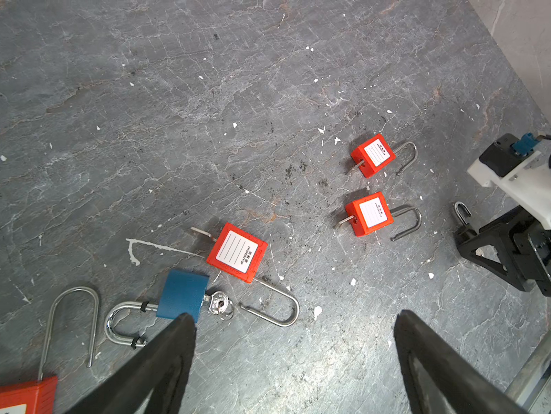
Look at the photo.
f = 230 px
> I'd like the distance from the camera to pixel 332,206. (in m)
~0.277 m
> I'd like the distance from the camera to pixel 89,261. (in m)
~0.218 m
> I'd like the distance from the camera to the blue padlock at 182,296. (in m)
~0.211 m
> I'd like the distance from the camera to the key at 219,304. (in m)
~0.222 m
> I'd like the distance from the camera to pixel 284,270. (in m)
~0.248 m
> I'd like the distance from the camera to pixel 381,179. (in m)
~0.302 m
